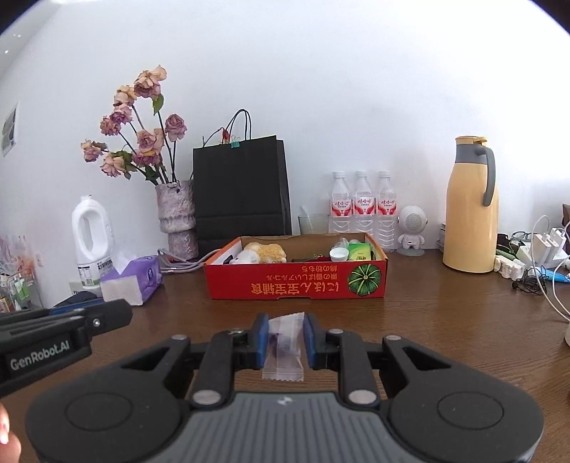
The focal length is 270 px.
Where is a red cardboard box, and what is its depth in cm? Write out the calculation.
Location: (296, 285)
Opposite edges: (204, 269), (388, 264)
Size in the image = sqrt((388 - 204)^2 + (269 - 264)^2) = 184 px
Actual size: about 32.2 cm
Distance from the camera = focal length * actual size / size in the image = 270 * 32.2 / 184 = 47.2 cm
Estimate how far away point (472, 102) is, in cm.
55.6
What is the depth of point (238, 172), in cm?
65.5
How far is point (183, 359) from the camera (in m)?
0.08
